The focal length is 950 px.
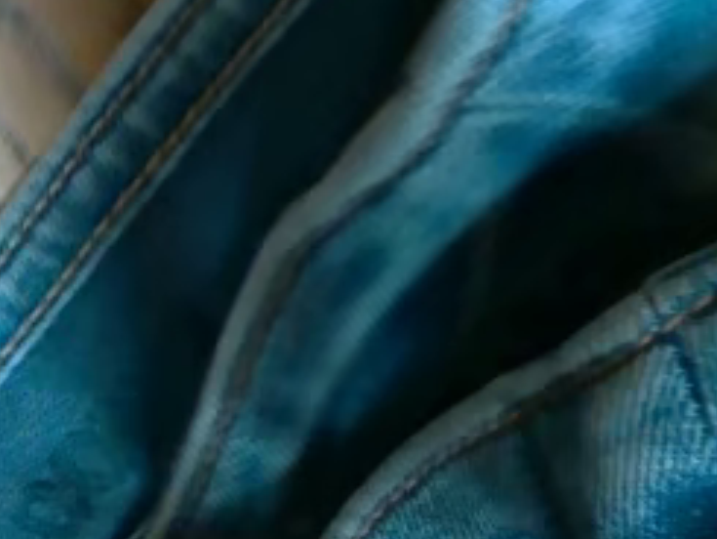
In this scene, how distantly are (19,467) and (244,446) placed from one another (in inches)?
1.04

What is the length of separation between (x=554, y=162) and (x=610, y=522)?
1.59 inches

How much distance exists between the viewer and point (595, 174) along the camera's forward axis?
0.10 metres

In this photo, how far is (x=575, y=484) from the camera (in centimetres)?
10.6

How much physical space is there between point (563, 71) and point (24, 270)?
0.06 metres

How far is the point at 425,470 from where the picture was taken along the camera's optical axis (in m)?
0.11

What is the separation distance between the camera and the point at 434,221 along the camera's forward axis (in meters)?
0.10

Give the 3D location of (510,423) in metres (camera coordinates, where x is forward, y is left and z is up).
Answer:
(0.105, -0.017, -0.017)

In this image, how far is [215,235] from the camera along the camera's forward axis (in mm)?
99

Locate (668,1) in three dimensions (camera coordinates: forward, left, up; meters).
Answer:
(0.094, -0.030, 0.026)

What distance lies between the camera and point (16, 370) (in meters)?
0.10

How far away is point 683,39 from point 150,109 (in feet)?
0.17

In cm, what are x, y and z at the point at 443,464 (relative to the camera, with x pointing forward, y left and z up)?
(10.6, -0.9, -2.2)

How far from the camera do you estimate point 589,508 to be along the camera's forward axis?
0.348 ft

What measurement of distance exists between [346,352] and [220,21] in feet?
0.12

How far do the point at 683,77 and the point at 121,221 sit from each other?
0.06 m

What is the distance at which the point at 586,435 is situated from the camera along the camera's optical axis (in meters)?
0.10

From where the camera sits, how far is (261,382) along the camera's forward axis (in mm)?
103
